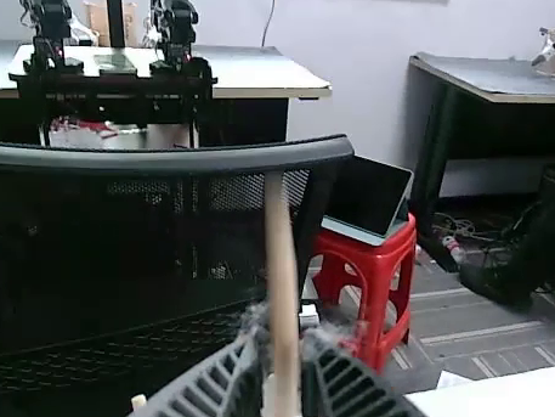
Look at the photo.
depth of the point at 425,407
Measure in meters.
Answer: approx. 0.466 meters
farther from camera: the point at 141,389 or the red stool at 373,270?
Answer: the red stool at 373,270
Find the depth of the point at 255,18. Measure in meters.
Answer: approx. 1.858 meters
